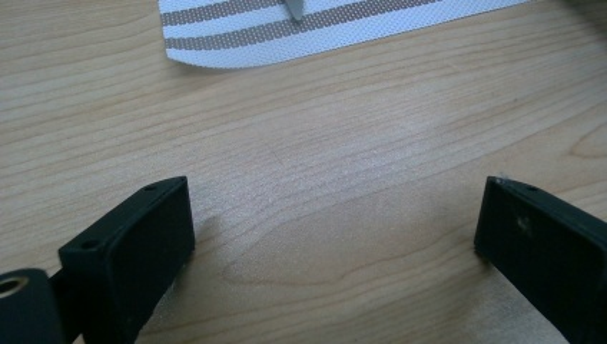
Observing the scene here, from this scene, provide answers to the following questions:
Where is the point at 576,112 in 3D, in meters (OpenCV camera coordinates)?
(0.107, -0.024, 0.122)

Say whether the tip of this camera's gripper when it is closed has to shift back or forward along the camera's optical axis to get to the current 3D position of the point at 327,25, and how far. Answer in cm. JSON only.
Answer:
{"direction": "forward", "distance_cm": 2.9}

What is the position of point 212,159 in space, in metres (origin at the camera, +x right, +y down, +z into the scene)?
(-0.033, -0.005, 0.111)

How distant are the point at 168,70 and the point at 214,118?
0.109ft

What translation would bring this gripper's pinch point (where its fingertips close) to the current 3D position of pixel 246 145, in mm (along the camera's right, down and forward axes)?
(-31, -17, 1)

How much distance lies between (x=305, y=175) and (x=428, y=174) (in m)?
0.043

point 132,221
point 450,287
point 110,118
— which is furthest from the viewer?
point 110,118

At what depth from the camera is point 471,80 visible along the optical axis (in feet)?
0.423

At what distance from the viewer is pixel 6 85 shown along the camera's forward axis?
0.127 metres

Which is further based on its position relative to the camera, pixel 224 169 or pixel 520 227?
pixel 224 169

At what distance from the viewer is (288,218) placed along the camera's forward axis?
4.00 inches

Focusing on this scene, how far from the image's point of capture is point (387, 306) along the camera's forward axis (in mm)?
90

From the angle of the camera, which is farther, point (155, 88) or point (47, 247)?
point (155, 88)

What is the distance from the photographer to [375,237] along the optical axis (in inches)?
3.89

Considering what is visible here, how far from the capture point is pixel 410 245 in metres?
0.098

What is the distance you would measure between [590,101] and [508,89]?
0.032 m

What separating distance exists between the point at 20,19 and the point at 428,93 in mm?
189

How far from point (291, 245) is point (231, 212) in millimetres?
23

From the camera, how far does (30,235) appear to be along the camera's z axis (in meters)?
0.099

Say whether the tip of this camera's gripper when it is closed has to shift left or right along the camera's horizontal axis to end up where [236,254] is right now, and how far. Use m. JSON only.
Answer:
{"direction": "left", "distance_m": 0.030}

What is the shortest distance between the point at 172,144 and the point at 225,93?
0.029 metres

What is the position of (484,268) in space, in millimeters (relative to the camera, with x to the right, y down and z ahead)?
(55, 29, 95)

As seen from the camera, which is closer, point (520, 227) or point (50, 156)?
point (520, 227)

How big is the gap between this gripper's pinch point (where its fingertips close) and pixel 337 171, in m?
0.009

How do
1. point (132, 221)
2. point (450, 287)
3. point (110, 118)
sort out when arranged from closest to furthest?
1. point (132, 221)
2. point (450, 287)
3. point (110, 118)

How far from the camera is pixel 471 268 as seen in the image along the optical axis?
0.310 ft

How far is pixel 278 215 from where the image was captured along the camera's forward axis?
10.2 cm
